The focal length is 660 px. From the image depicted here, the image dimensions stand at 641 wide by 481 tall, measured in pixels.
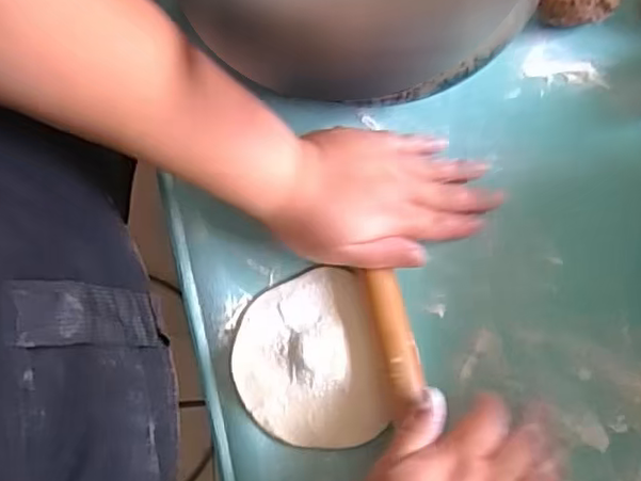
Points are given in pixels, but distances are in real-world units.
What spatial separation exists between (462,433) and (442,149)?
19.0cm

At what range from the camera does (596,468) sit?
40.5 centimetres

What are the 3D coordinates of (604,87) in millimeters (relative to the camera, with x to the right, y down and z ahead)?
(200, -107, 463)

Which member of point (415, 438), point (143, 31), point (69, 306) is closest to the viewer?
point (69, 306)

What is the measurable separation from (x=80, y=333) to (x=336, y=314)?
175mm

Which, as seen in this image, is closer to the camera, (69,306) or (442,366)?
(69,306)

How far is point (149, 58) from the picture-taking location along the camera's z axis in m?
0.33

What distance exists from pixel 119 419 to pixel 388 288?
0.17m

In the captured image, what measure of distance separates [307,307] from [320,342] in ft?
0.09

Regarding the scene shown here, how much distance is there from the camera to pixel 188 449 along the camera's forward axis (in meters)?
0.81

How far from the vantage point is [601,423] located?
411 millimetres

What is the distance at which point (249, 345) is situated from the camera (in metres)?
0.43

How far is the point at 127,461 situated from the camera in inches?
12.25

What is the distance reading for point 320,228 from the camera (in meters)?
0.39

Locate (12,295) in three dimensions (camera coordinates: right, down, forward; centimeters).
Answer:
(-12.0, 2.2, 26.2)

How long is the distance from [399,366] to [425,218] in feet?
0.31

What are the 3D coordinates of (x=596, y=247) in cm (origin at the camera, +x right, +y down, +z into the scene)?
(18.8, 0.5, 44.1)

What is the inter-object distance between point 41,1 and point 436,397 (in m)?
0.28

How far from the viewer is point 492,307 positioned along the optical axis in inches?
16.98

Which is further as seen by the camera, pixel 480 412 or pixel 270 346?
pixel 270 346

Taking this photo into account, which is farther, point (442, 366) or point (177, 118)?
point (442, 366)

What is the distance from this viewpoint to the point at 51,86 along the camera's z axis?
1.006ft

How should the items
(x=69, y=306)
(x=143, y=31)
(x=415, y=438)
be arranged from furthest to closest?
(x=415, y=438) → (x=143, y=31) → (x=69, y=306)
